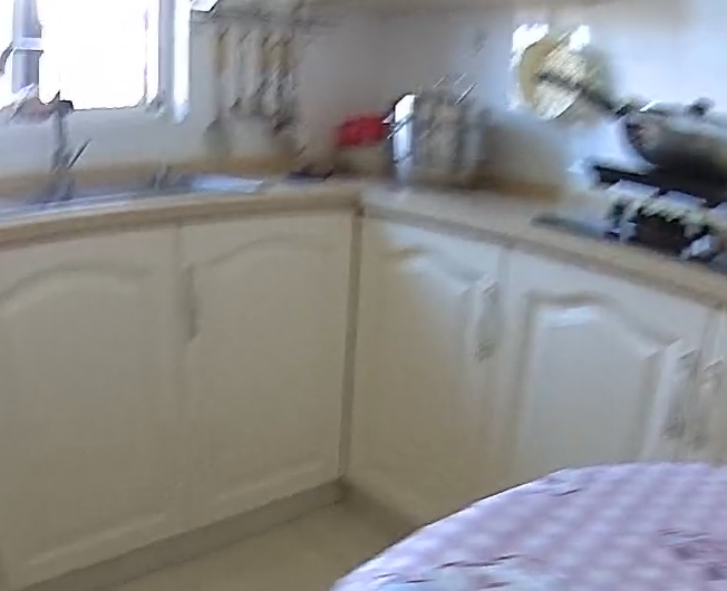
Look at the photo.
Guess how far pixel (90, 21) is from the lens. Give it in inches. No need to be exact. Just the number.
69

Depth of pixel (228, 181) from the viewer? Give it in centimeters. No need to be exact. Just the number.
166

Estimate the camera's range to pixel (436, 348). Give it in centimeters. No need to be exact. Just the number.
141

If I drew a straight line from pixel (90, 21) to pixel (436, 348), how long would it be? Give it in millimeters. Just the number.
1317

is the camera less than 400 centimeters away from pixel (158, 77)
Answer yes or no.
Yes

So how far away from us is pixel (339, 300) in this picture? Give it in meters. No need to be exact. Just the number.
1.56

